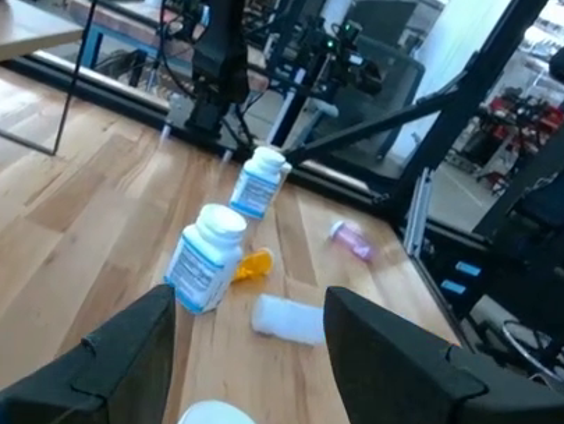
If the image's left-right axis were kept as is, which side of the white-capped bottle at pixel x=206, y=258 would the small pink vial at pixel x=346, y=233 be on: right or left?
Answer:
right
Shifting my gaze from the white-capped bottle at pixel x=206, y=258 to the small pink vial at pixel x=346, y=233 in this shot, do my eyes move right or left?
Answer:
right
